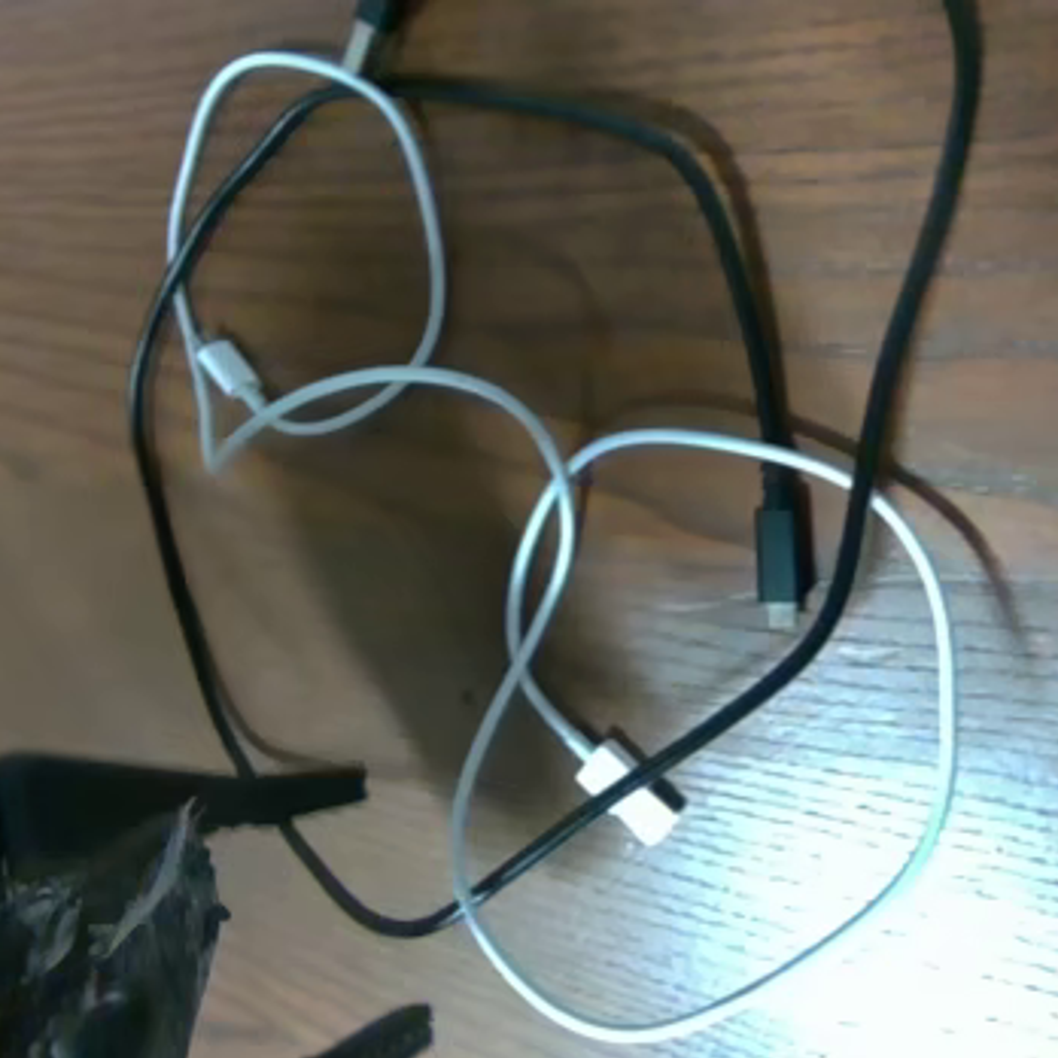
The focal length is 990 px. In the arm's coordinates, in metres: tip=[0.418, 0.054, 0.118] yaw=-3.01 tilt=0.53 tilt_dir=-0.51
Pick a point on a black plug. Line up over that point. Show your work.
Black plug: pixel (782, 536)
Spot straight below the gripper: (927, 640)
Error right in the image ≈ -0.030 m
Error up in the image ≈ 0.021 m
Image right, in the arm's axes = (cos(yaw), sin(yaw)) = (cos(-3.01), sin(-3.01)) = (-0.991, -0.131)
Image up, in the arm's axes = (-sin(yaw), cos(yaw)) = (0.131, -0.991)
Move = error right * image right + error up * image up = -0.030 * (-0.991, -0.131) + 0.021 * (0.131, -0.991) = (0.032, -0.017) m
New position = tip + move = (0.418, 0.054) + (0.032, -0.017) = (0.450, 0.037) m
Distance to move = sqrt(0.032^2 + (-0.017)^2) = 0.036 m
Lined up before the move (within 0.02 m)? 0.036 >= 0.02, so no
